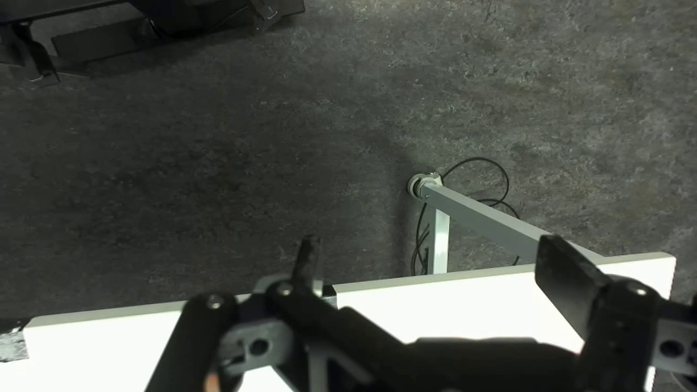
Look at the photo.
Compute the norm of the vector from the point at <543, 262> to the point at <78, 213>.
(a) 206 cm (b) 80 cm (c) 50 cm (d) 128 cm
d

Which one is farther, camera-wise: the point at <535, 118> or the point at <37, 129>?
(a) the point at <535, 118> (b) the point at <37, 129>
a

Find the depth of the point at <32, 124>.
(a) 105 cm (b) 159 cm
a

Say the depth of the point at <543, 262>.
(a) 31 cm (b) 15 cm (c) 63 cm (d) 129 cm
b

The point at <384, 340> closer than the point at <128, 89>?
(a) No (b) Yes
b

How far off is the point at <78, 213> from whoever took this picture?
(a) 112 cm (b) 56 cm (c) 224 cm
a

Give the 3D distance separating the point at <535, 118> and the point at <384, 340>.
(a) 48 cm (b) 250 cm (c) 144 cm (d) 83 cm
c

